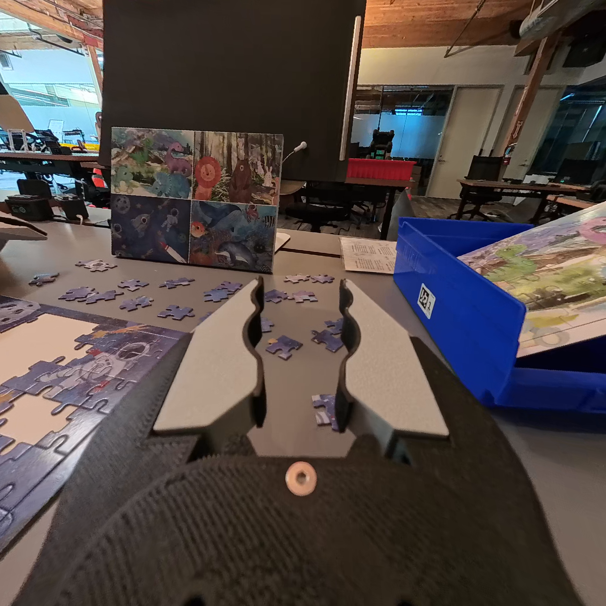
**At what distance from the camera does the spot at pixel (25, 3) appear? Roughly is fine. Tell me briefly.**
Looks like 178 inches.

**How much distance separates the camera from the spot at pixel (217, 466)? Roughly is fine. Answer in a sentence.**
It's about 2 inches away.

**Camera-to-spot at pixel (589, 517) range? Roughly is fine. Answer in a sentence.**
It's roughly 6 inches from the lens.

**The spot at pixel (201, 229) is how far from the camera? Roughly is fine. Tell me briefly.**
17 inches, roughly.

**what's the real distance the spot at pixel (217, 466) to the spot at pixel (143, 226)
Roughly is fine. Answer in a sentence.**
It's about 20 inches.

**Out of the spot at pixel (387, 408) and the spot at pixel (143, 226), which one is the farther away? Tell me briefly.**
Farther: the spot at pixel (143, 226)

